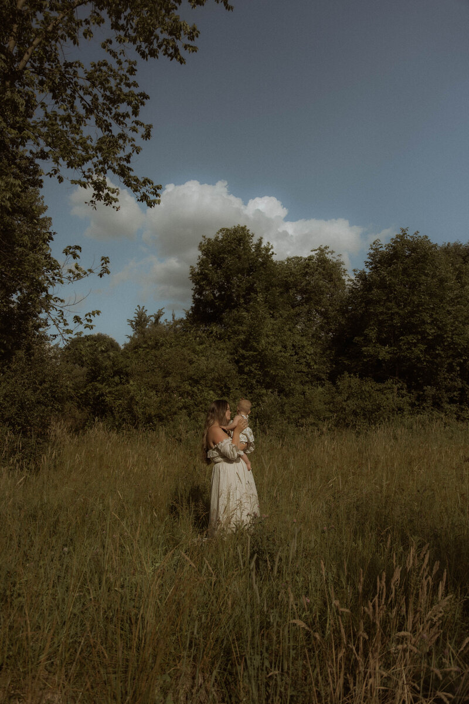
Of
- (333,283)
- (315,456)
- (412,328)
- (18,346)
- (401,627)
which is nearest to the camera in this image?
(401,627)

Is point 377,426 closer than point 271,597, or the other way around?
point 271,597

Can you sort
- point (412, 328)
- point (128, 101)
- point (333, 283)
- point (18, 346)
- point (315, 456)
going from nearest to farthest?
point (315, 456), point (128, 101), point (18, 346), point (412, 328), point (333, 283)

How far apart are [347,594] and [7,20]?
13.1 metres

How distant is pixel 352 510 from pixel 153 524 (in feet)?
6.95

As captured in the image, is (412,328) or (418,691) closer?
(418,691)

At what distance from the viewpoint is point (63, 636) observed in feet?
6.81

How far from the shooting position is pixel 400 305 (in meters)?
19.9

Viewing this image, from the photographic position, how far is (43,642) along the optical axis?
216cm

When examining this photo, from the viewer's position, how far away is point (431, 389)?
18.5m

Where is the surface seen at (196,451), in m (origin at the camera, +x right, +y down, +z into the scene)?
(-0.75, 1.95, 7.98)

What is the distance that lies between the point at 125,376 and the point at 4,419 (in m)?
7.16

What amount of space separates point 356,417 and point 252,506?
43.1 feet

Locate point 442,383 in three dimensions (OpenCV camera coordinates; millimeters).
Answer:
(9746, 1498, 19094)

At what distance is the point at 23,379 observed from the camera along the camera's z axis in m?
7.72

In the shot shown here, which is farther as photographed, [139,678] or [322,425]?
[322,425]

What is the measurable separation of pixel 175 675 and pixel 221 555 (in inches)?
38.2

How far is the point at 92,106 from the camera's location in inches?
436

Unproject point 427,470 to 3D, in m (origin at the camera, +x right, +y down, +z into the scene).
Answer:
(3.01, 1.85, 6.35)

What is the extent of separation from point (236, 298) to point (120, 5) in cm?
1784

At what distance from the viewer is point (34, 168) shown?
435 inches

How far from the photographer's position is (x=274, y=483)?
18.6 ft

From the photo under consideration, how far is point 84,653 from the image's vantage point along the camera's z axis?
2025 mm
